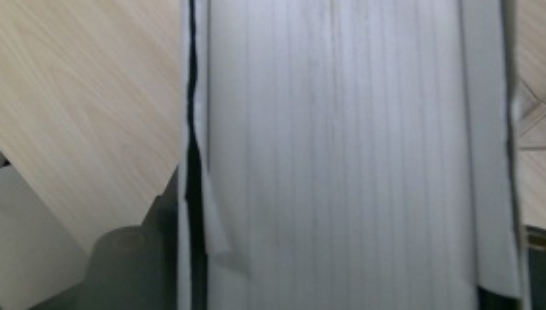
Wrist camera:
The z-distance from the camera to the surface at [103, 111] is 30.4 centimeters.
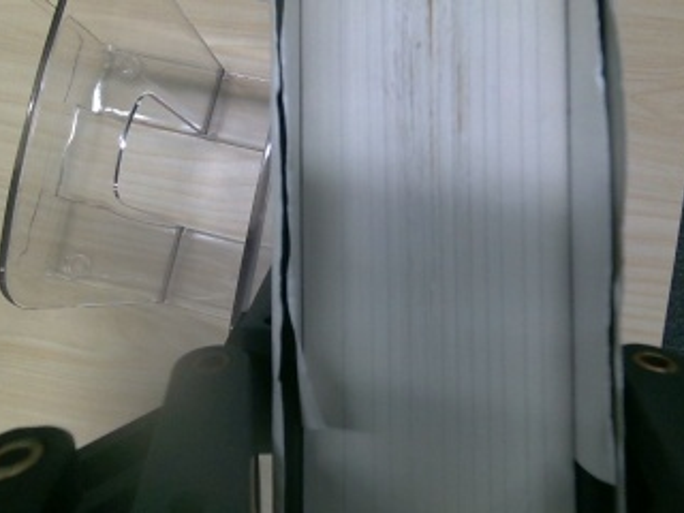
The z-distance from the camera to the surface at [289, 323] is 7.1 centimeters.
